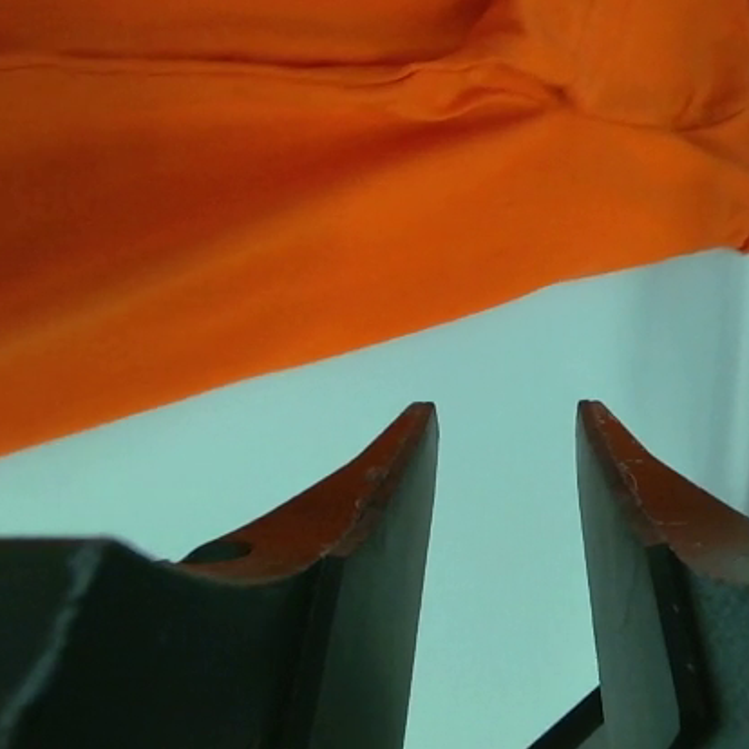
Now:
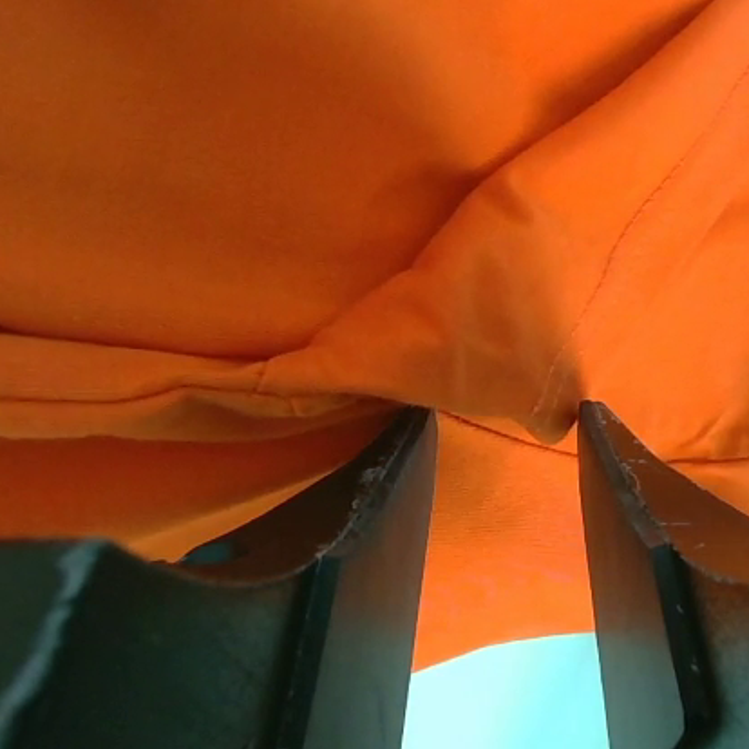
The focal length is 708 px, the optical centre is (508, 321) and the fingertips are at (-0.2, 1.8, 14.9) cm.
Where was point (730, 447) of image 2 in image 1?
[708, 115]
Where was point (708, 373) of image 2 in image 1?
[673, 59]
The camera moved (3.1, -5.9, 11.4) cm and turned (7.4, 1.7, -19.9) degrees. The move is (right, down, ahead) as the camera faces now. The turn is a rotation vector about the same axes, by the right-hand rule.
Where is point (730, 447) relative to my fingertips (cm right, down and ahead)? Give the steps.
Match in image 1: (708, 115)
Lens distortion: small
With the camera's turn undone = (708, 115) rotated by (-7.4, -1.7, 19.9) degrees = (723, 284)
Shift in y = 284 - 447 = -163 px
Pixels from centre = 284 - 321 = -37 px
Depth = (focal length · move down - pixels from centre · move ahead) / shift = (708 · (-5.9) - (-37) · 11.4) / (-163) = (-4177.2 - (-421.8)) / (-163) = -3755.4 / (-163) = 23.0 cm
Right of the camera = (x - centre x) · depth / focal length = (730 - 508) · 23.0 / 708 = 7.2 cm
Down from the camera = (y - centre y) · depth / focal length = (447 - 321) · 23.0 / 708 = 4.1 cm
From the fingertips = (right, down, depth) - fingertips = (7.2, 4.1, 23.0) - (-0.2, 1.8, 14.9) = (7.4, 2.3, 8.1) cm
Between the fingers? no
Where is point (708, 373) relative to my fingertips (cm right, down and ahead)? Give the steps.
Match in image 1: (673, 59)
Lens distortion: small
With the camera's turn undone = (673, 59) rotated by (-7.4, -1.7, 19.9) degrees = (707, 223)
Shift in y = 223 - 373 = -150 px
Pixels from centre = 223 - 321 = -98 px
Depth = (focal length · move down - pixels from centre · move ahead) / shift = (708 · (-5.9) - (-98) · 11.4) / (-150) = (-4177.2 - (-1117.2)) / (-150) = -3060 / (-150) = 20.4 cm
Right of the camera = (x - centre x) · depth / focal length = (708 - 508) · 20.4 / 708 = 5.8 cm
Down from the camera = (y - centre y) · depth / focal length = (373 - 321) · 20.4 / 708 = 1.5 cm
From the fingertips = (right, down, depth) - fingertips = (5.8, 1.5, 20.4) - (-0.2, 1.8, 14.9) = (6.0, -0.3, 5.5) cm
Between the fingers? no
